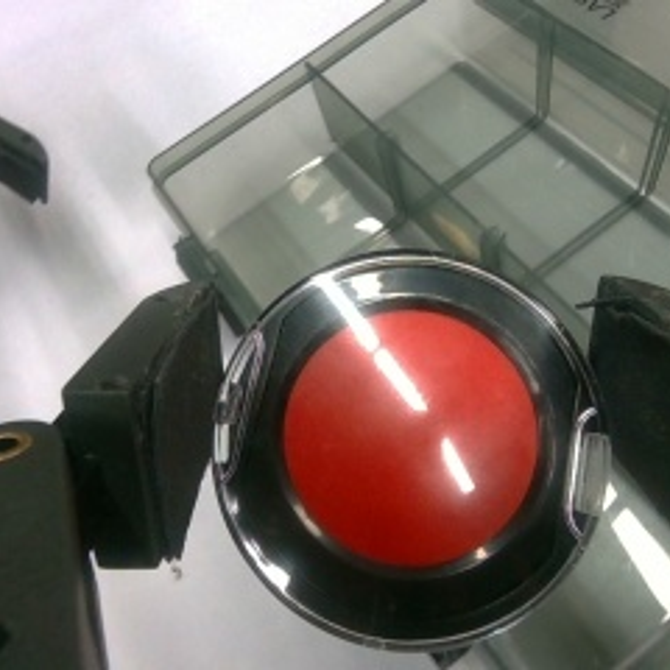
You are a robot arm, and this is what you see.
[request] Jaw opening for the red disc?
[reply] It measures about 0.036m.
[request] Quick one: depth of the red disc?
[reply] It's 0.085m away.
